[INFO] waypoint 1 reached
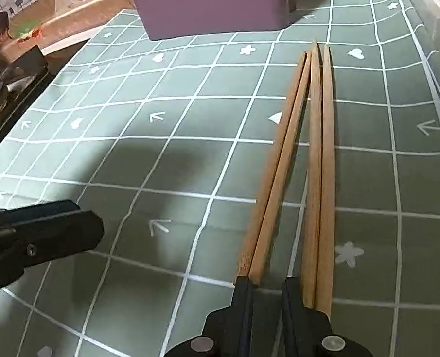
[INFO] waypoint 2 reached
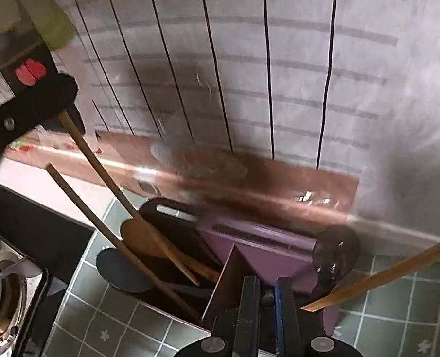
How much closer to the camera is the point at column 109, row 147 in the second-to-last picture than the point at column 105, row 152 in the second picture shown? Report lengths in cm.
16.4 cm
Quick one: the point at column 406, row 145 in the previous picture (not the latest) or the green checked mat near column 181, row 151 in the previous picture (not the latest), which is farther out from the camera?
The green checked mat near column 181, row 151 in the previous picture (not the latest)
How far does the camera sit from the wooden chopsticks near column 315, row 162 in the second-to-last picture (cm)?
15.9 cm
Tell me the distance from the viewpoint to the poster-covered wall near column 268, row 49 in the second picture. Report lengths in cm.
18.1 cm
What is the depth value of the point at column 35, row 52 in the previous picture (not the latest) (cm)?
36.9 cm
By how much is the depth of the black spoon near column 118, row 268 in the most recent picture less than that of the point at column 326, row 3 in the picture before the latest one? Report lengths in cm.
7.4 cm
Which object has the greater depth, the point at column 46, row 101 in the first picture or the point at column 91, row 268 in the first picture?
The point at column 46, row 101 in the first picture
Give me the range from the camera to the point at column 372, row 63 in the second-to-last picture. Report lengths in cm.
21.2 cm
